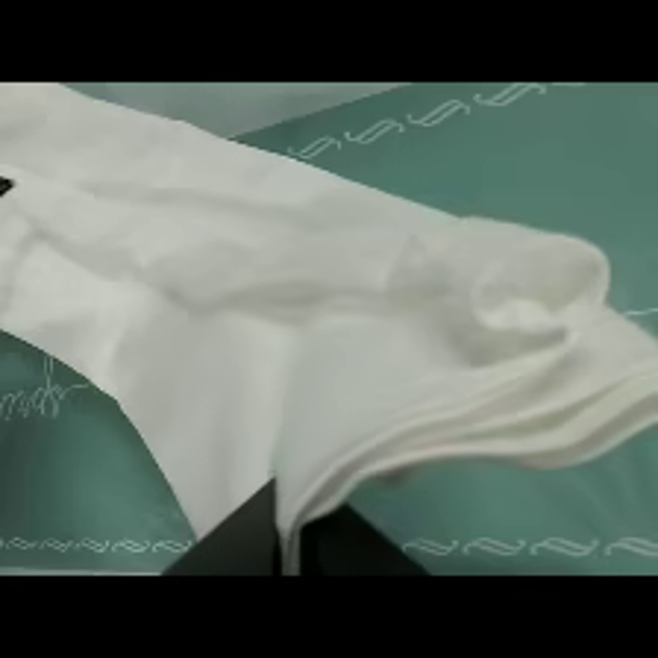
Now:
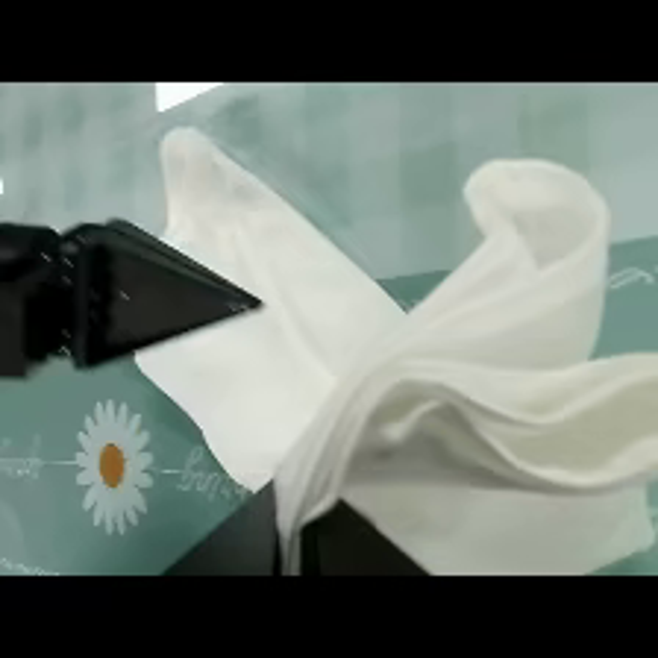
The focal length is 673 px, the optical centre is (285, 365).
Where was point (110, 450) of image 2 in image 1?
out of view
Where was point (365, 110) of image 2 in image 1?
out of view
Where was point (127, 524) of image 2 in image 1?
out of view
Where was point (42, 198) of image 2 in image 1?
out of view
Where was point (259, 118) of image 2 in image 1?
out of view
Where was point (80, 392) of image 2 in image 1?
out of view
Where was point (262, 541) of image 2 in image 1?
on the gripper
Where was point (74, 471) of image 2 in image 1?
out of view
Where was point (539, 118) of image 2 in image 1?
out of view
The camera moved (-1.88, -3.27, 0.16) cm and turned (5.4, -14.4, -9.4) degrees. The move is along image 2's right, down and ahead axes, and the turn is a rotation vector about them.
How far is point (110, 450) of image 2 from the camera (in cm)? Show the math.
Match in image 1: out of view, so can't triangulate
Estimated depth ≈ 63.4 cm
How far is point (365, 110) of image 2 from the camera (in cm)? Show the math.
Match in image 1: out of view, so can't triangulate
Estimated depth ≈ 45.9 cm
